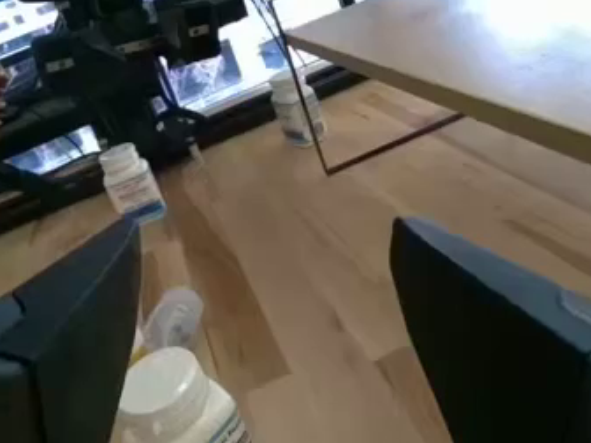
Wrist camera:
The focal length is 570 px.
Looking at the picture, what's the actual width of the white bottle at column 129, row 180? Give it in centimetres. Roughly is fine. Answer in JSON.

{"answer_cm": 5}

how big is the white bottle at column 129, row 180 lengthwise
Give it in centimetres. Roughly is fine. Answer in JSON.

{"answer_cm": 8}

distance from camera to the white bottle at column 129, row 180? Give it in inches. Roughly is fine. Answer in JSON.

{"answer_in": 24}

